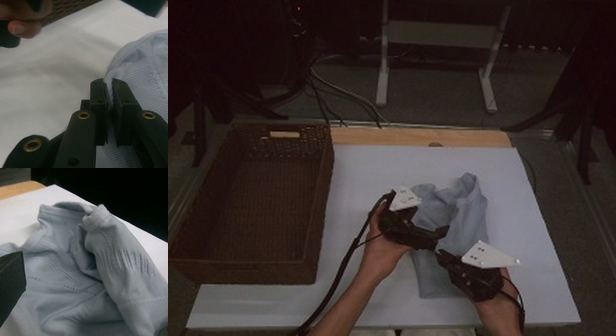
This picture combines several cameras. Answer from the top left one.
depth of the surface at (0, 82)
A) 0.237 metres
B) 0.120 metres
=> A) 0.237 metres
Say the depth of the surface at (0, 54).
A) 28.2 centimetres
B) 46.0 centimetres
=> A) 28.2 centimetres
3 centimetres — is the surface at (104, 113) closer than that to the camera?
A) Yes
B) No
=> B) No
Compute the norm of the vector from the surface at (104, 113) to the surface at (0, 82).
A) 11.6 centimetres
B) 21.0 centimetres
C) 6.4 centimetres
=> B) 21.0 centimetres
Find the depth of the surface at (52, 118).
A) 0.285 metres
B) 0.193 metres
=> B) 0.193 metres
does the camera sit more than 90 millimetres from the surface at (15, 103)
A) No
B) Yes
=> B) Yes
